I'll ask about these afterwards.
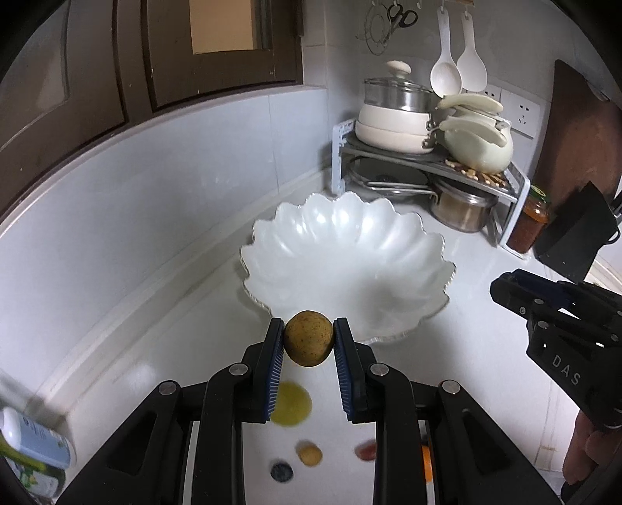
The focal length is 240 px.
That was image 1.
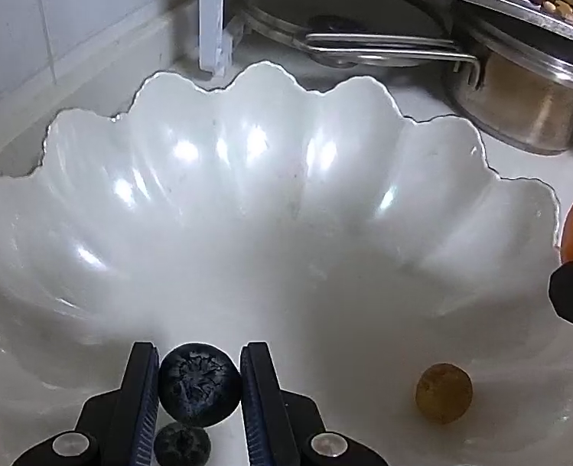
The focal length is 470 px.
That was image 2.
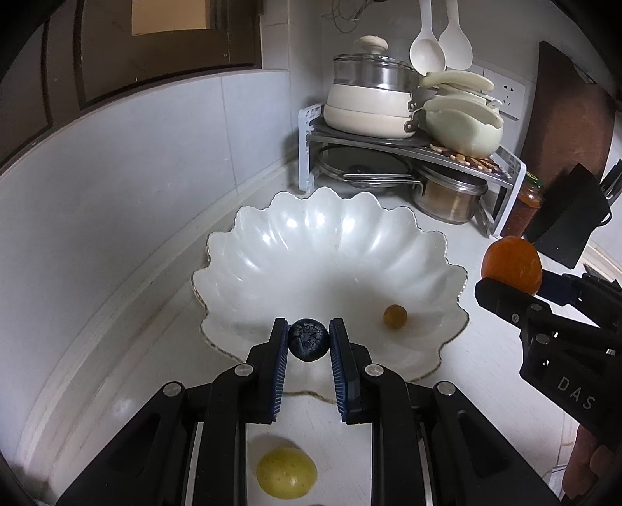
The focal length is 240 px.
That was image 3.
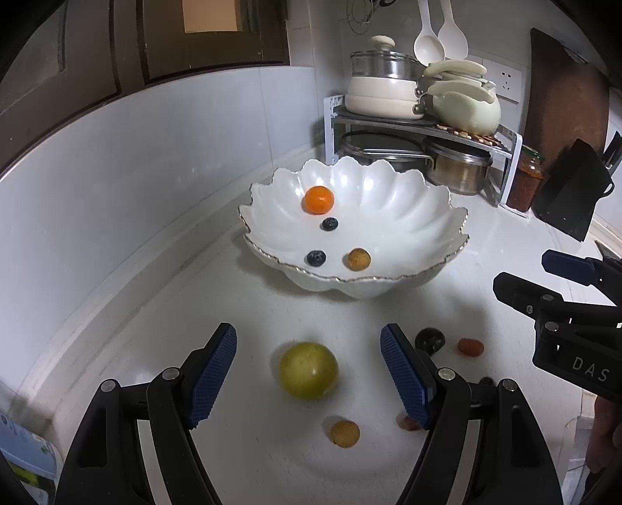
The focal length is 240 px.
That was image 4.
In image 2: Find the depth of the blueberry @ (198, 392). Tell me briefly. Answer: 10.4 centimeters, roughly.
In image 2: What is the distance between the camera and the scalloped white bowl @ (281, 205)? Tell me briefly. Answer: Around 27.2 centimeters.
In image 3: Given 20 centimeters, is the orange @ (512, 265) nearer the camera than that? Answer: Yes
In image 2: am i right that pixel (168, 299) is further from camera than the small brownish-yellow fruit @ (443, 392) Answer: Yes
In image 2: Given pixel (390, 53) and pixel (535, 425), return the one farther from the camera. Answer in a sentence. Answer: Pixel (390, 53) is deeper.
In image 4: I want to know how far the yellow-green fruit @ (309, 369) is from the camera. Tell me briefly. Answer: 15.9 centimeters, roughly.
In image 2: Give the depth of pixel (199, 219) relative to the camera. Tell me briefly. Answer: Roughly 25.2 centimeters from the viewpoint.
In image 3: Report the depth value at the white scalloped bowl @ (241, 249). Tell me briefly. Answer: Estimated at 28.1 centimeters.
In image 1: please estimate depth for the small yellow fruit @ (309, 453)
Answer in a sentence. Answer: It's roughly 17.1 centimeters from the lens.
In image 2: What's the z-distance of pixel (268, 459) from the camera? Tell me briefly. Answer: Roughly 7.6 centimeters from the viewpoint.
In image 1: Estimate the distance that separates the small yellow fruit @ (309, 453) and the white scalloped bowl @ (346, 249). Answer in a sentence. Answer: My estimate is 30.2 centimeters.
